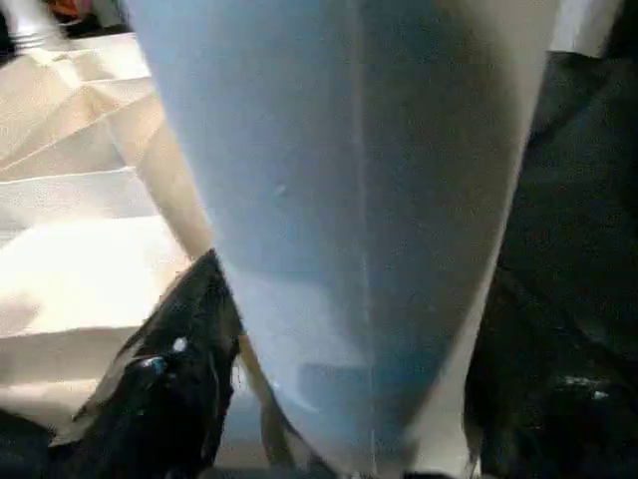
In this image, the depth of the spot at (313, 27) is roughly 3.6 cm.
